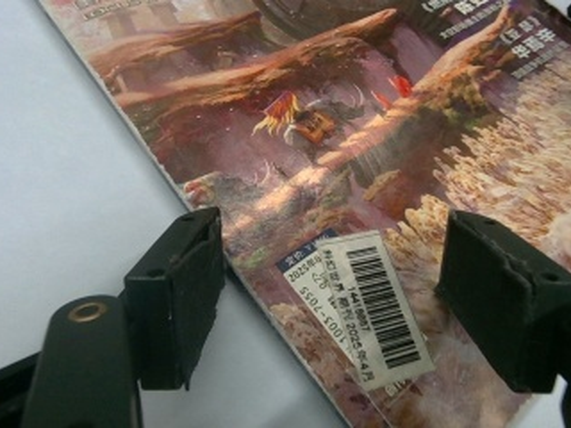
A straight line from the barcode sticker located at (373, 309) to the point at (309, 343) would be 20 mm long.
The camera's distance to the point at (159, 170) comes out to 121 mm.
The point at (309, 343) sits 94 mm from the camera.
